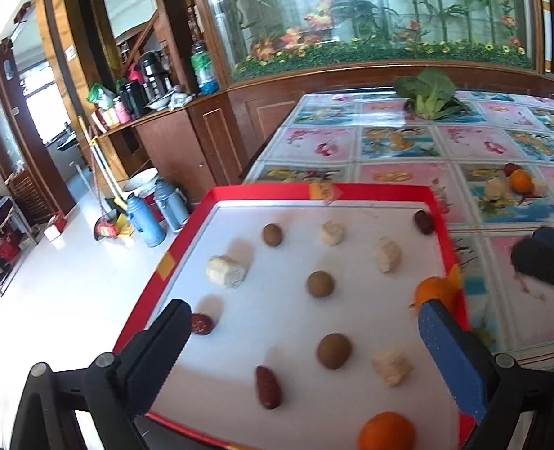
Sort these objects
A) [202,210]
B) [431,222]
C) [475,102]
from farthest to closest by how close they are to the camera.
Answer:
[475,102]
[202,210]
[431,222]

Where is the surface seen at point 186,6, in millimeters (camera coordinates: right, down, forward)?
(-574, -1277, 1186)

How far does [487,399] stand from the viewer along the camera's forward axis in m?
0.046

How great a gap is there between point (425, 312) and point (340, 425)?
0.335ft

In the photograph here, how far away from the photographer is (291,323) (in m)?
0.204

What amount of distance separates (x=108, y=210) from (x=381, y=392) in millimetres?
2400

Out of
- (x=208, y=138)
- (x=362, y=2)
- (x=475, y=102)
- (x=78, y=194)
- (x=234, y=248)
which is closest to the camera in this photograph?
(x=234, y=248)

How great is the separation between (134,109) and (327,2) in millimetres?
1207

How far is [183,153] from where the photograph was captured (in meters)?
1.507

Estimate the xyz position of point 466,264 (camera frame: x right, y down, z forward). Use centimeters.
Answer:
(17.1, 3.6, 20.6)

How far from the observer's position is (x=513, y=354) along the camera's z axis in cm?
13.0

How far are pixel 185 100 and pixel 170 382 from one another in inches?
56.29

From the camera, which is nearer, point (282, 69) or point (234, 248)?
point (234, 248)

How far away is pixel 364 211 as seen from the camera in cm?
28.6

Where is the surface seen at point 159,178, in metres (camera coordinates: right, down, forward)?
(-0.767, -0.300, 1.674)

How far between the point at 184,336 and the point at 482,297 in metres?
0.220

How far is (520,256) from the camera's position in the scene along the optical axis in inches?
3.54

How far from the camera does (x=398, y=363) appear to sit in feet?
0.465

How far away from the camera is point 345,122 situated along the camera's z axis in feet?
1.668

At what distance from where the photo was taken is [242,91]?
4.443ft

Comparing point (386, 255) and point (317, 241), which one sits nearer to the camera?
point (386, 255)

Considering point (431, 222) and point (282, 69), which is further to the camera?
point (282, 69)

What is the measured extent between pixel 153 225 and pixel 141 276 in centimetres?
31.8
